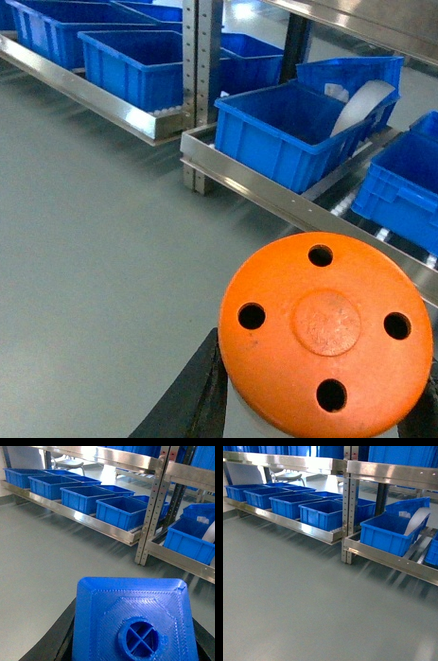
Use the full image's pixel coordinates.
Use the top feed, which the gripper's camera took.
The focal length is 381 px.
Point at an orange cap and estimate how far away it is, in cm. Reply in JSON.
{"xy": [324, 337], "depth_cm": 7.1}
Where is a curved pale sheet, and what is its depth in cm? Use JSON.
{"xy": [362, 103], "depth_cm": 132.2}
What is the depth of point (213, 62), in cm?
119.8
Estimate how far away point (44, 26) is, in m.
1.435
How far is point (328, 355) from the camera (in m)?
0.070
